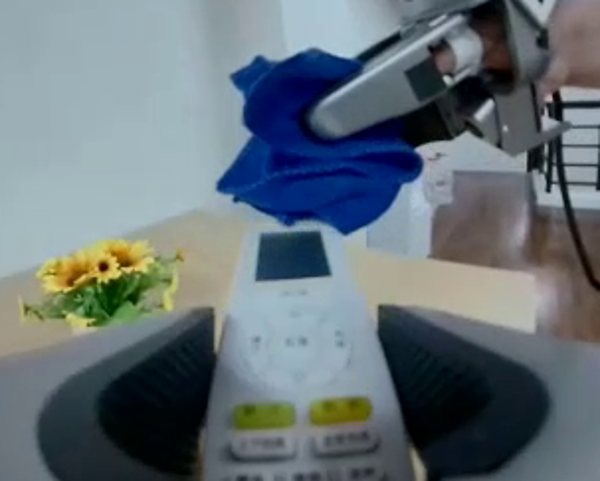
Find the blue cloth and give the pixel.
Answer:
(307, 149)

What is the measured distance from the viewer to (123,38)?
0.663 m

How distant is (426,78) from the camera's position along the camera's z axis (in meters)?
0.137

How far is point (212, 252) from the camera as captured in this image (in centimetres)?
69.2

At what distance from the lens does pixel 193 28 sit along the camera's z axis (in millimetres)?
819

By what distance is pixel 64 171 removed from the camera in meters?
0.656

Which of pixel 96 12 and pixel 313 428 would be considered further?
pixel 96 12

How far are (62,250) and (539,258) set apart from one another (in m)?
2.405

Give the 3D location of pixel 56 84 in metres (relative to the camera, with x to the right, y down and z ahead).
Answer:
(-0.653, -0.382, 0.570)

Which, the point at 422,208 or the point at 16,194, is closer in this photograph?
the point at 16,194

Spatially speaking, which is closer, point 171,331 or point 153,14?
point 171,331

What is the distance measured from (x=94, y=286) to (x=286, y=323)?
0.324m

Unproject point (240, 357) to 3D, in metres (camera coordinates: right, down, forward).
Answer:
(-0.020, 0.042, 0.106)

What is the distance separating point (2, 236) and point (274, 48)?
1010 mm

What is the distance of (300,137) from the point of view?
16.1 cm

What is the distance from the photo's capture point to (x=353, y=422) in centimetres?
8.6

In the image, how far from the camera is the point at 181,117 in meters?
0.888

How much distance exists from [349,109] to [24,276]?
86.5 centimetres
